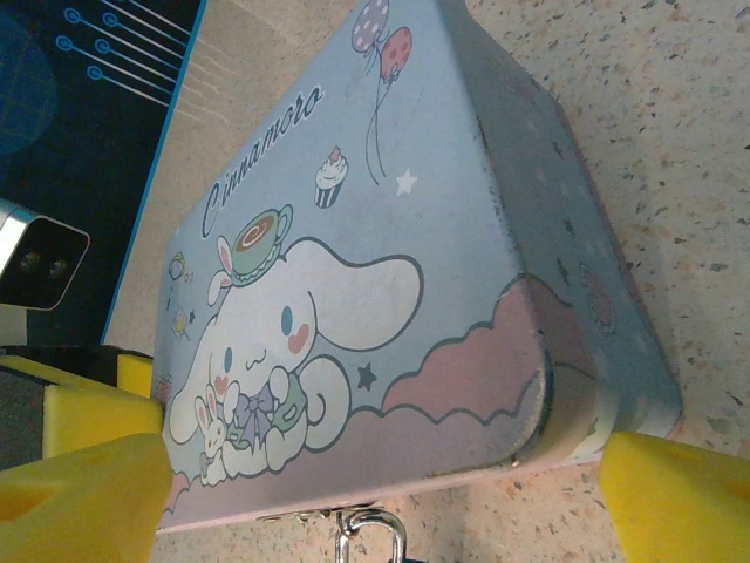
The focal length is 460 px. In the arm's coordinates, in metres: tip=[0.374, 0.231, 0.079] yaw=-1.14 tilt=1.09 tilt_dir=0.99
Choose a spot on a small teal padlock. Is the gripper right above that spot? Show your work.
Small teal padlock: pixel (370, 516)
Where the gripper would land: (383, 456)
Offset right in the picture: about -0.036 m
Offset up in the picture: about -0.014 m
Picture right, in the arm's axes = (cos(yaw), sin(yaw)) = (cos(-1.14), sin(-1.14)) = (0.418, -0.909)
Picture up, in the arm's axes = (-sin(yaw), cos(yaw)) = (0.909, 0.418)
Move = offset right * picture right + offset up * picture up = -0.036 * (0.418, -0.909) + (-0.014) * (0.909, 0.418) = (-0.028, 0.027) m
Target = tip + move = (0.374, 0.231) + (-0.028, 0.027) = (0.346, 0.258) m
Distance to move = sqrt((-0.028)^2 + 0.027^2) = 0.039 m
Lined up (within 0.02 m)? 0.039 >= 0.02, so no
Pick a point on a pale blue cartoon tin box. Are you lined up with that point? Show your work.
Pale blue cartoon tin box: pixel (400, 313)
Where the gripper would land: (383, 456)
Offset right in the picture: about 0.012 m
Offset up in the picture: about 0.026 m
Picture right, in the arm's axes = (cos(yaw), sin(yaw)) = (cos(-1.14), sin(-1.14)) = (0.418, -0.909)
Picture up, in the arm's axes = (-sin(yaw), cos(yaw)) = (0.909, 0.418)
Move = offset right * picture right + offset up * picture up = 0.012 * (0.418, -0.909) + 0.026 * (0.909, 0.418) = (0.029, 0.000) m
Target = tip + move = (0.374, 0.231) + (0.029, 0.000) = (0.403, 0.231) m
Distance to move = sqrt(0.029^2 + 0.000^2) = 0.029 m
Lined up (within 0.02 m)? 0.029 >= 0.02, so no
